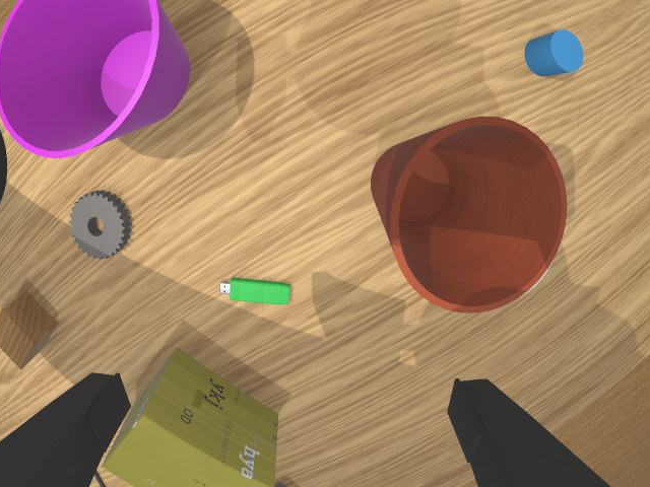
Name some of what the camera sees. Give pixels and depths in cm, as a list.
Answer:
- cube (22,329): 20.5 cm
- box (195,432): 19.6 cm
- gear (89,228): 21.3 cm
- cylinder (554,54): 17.6 cm
- cup (471,211): 19.5 cm
- plug (256,291): 23.4 cm

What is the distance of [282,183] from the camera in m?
0.222

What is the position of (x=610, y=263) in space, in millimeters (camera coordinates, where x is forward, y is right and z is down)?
(253, 242, 17)

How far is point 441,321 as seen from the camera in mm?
255

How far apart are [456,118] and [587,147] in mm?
113

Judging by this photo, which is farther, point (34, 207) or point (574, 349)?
point (574, 349)

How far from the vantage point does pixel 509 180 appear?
0.159 meters

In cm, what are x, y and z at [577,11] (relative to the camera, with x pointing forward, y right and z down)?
(19.5, 18.5, -17.2)

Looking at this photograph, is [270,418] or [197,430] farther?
[270,418]

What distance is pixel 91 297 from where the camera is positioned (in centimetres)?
23.6

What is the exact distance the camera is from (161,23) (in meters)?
0.121

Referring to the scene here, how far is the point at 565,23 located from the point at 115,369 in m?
0.430

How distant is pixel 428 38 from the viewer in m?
0.201

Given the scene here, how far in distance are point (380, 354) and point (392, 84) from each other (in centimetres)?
18.3

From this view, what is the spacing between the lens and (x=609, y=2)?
0.191 m

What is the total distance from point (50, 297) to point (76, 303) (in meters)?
0.027

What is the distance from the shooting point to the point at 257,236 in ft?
0.757
